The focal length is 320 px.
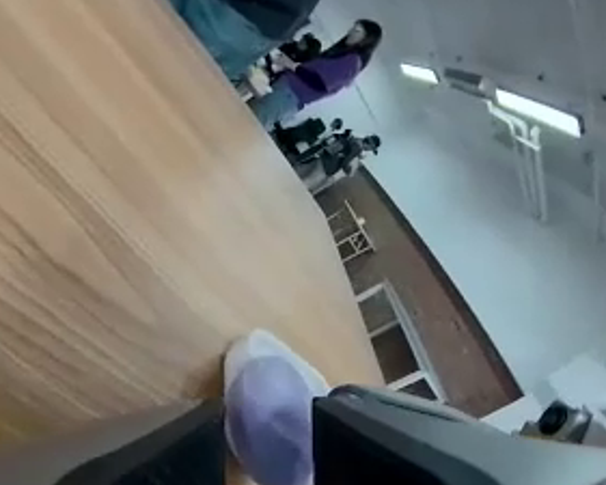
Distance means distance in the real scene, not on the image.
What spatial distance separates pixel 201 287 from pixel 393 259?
4.652 meters

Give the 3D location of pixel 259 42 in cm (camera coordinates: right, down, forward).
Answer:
(-11.5, -59.4, 86.7)

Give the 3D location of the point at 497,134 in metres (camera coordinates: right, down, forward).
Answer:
(2.825, -1.541, 4.326)

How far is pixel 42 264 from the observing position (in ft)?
0.319

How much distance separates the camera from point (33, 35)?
143 mm

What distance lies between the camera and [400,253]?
4.657 metres

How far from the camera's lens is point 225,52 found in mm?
849

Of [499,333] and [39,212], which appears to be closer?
[39,212]

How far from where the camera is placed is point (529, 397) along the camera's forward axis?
8.088 feet

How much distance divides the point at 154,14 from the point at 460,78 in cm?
417.1

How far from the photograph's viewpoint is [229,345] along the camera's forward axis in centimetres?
18.8

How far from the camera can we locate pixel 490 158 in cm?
476.5

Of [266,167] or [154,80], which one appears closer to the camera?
[154,80]

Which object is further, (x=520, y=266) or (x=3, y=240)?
(x=520, y=266)

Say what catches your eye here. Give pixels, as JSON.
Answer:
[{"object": "soap", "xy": [266, 421]}]

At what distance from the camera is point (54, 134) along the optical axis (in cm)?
13.2

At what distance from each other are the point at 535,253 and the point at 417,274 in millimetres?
1477

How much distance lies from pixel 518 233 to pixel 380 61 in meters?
3.752
